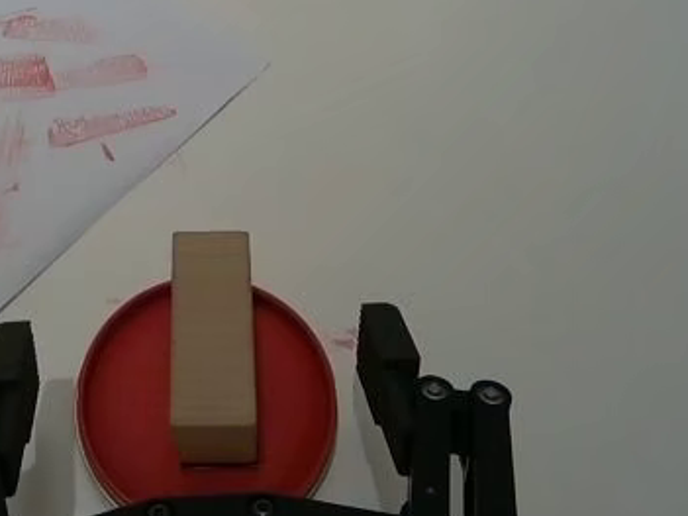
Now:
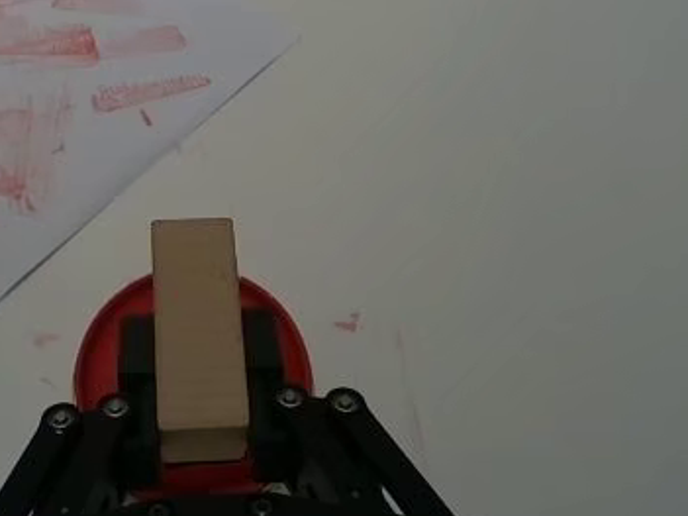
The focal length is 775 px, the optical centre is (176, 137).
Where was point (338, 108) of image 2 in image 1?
[315, 137]
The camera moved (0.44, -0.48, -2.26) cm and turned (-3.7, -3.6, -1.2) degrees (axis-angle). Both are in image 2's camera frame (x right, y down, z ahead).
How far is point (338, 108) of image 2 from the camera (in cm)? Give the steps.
In image 1: (315, 137)
Lens distortion: small
With the camera's turn undone = (315, 137) rotated by (3.7, 3.6, 1.2) degrees = (367, 90)
Shift in x = 367 - 338 = 29 px
Pixels from centre = 367 - 176 = 191 px
Depth = (focal length · move right - pixels from centre · move ahead) / shift = (775 · 0.44 - 191 · (-2.26)) / 29 = (341 - (-431.66)) / 29 = 772.66 / 29 = 26.6 cm
